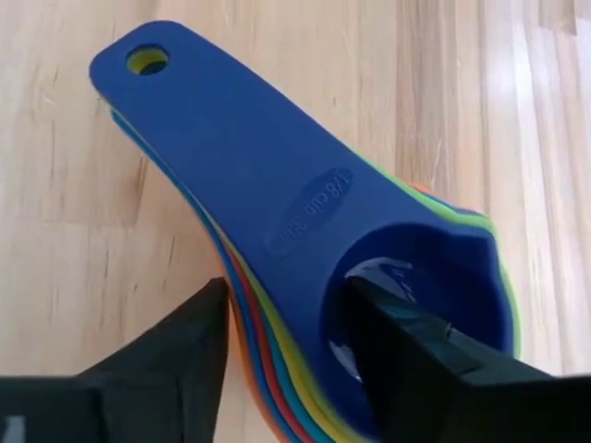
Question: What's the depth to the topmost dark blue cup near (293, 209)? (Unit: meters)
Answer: Depth: 0.091 m.

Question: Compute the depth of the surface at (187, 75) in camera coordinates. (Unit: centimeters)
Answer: It's 9.8 cm away.

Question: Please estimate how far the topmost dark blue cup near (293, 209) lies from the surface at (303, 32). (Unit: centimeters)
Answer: Around 11.9 cm, point to point.

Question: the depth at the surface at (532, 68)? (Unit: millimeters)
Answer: Roughly 219 mm.

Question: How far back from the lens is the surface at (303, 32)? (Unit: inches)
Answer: Its depth is about 7.0 in.

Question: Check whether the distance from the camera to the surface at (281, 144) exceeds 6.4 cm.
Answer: Yes

